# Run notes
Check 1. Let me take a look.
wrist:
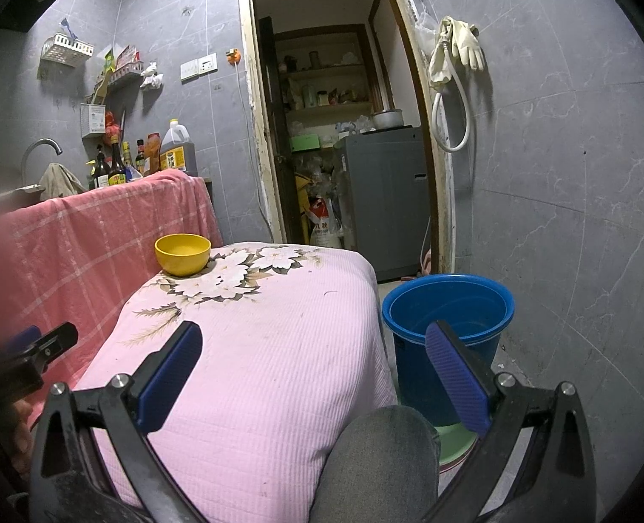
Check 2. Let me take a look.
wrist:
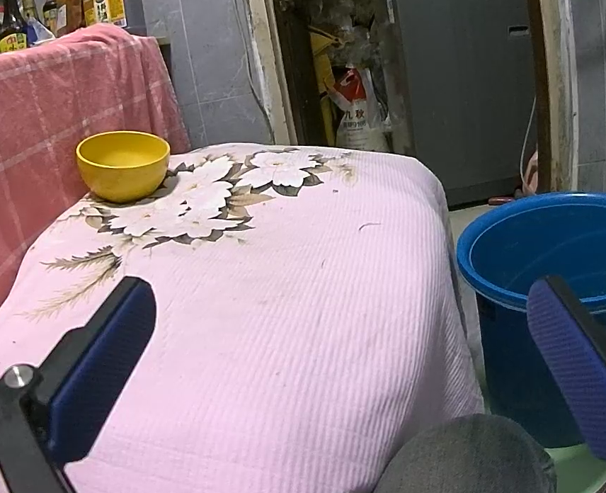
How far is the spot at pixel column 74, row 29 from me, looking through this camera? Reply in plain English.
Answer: Estimated at 78.6 cm.
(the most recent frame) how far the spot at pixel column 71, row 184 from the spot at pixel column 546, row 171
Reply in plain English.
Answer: 111.7 cm
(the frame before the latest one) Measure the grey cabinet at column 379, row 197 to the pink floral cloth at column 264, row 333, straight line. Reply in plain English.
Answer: Estimated: 115.5 cm.
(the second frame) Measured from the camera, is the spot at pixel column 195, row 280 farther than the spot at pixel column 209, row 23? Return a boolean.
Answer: false
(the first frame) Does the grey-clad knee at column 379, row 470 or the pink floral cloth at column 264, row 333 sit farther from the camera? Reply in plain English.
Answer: That's the pink floral cloth.
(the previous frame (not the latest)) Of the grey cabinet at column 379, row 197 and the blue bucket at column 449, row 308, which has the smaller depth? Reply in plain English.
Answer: Should be the blue bucket.
